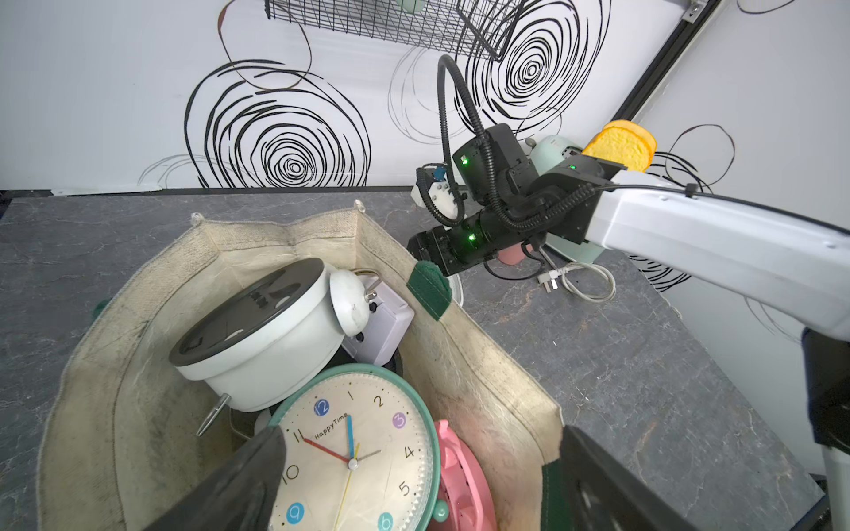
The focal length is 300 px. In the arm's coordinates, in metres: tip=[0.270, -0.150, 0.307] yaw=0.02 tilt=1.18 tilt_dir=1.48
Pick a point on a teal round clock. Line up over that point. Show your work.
Teal round clock: pixel (361, 471)
Where the gripper would land: (370, 487)
Gap right in the picture ≈ -0.008 m
Gap up in the picture ≈ 0.008 m
Picture right, in the arm's axes = (cos(yaw), sin(yaw)) = (cos(0.02), sin(0.02)) = (1.000, 0.020)
Picture up, in the arm's axes = (-sin(yaw), cos(yaw)) = (-0.020, 1.000)
Move = gap right × picture right + gap up × picture up = -0.008 × (1.000, 0.020) + 0.008 × (-0.020, 1.000) = (-0.008, 0.008) m
New position = tip + move = (0.270, -0.150) + (-0.008, 0.008) = (0.262, -0.142) m
Distance to move = √((-0.008)² + 0.008²) = 0.011 m
Already lined up (within 0.02 m)? 0.011 < 0.02, so yes
